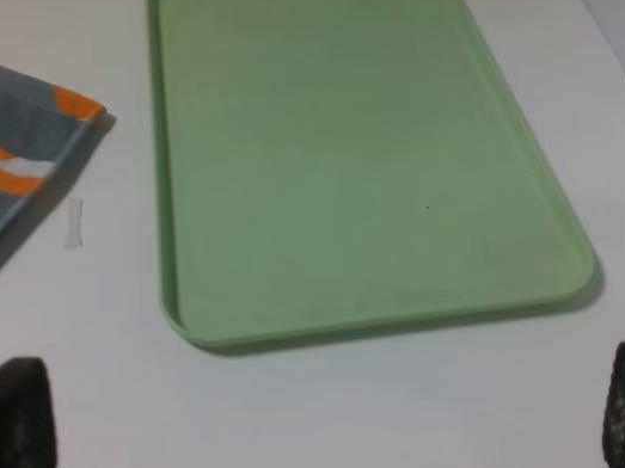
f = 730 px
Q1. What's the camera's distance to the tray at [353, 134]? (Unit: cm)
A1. 50.2 cm

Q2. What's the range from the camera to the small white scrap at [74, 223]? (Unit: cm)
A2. 45.4 cm

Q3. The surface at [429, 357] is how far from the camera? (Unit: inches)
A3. 16.0 in

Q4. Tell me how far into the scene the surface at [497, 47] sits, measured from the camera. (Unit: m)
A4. 0.566 m

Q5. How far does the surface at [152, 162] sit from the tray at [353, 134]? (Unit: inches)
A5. 5.4 in

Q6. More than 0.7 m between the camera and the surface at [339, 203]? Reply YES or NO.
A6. NO

